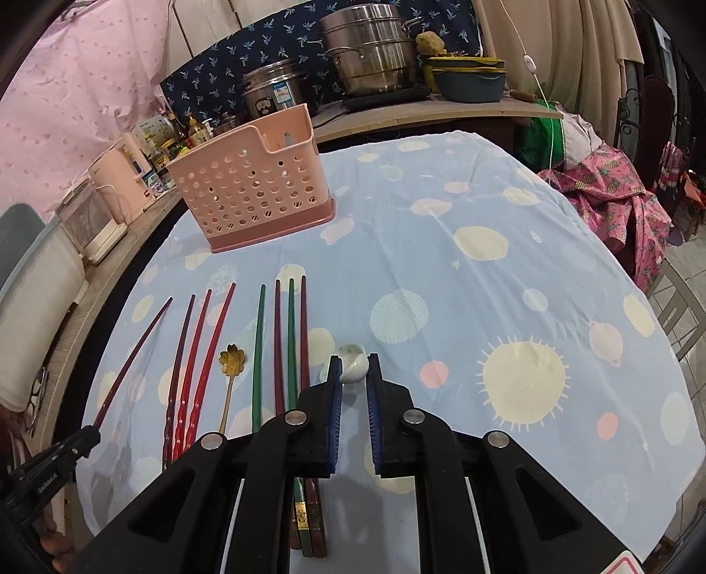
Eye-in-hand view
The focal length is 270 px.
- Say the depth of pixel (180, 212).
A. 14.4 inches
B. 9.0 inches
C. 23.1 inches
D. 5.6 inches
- C. 23.1 inches
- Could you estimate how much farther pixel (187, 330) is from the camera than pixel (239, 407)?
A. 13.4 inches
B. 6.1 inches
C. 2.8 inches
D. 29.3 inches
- C. 2.8 inches
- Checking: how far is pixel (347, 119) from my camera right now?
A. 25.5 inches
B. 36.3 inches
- A. 25.5 inches
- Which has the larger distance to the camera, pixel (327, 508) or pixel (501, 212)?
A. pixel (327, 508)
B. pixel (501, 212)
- B. pixel (501, 212)
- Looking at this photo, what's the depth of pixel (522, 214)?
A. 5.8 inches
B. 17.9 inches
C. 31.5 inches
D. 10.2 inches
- D. 10.2 inches
